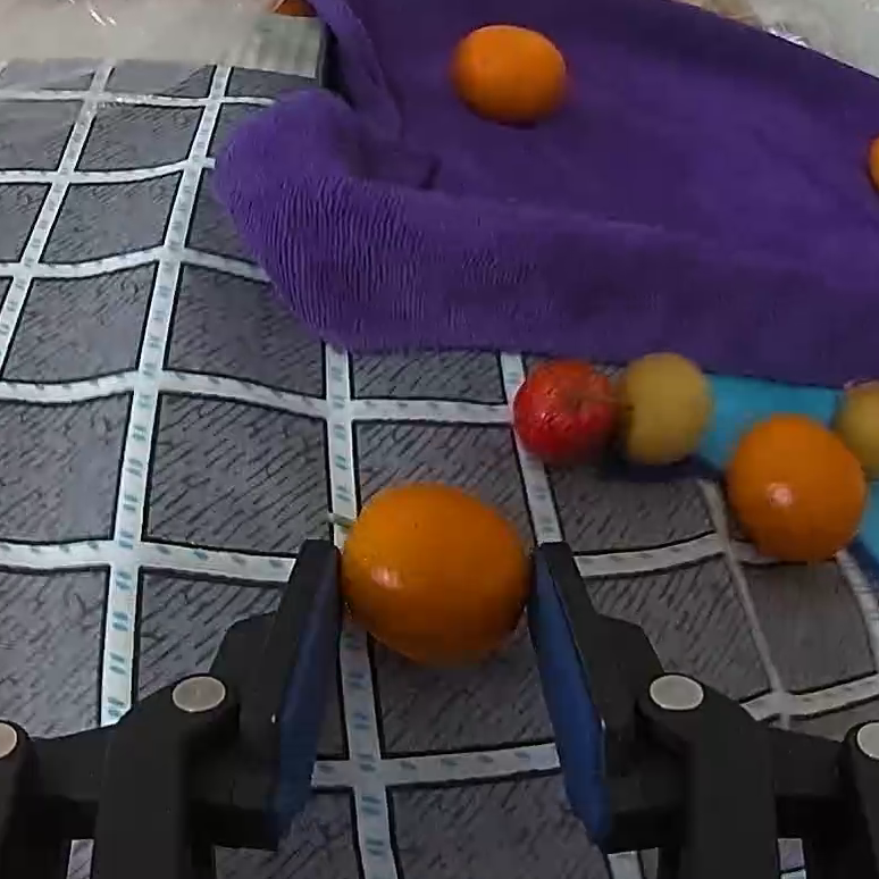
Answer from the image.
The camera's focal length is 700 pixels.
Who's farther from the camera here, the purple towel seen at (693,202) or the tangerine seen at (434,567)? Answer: purple towel
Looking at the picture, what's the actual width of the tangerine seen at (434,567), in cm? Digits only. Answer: 3.0
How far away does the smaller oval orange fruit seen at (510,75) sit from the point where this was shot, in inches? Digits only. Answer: 8.5
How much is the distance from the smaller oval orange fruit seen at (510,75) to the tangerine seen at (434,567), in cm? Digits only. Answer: 17.5
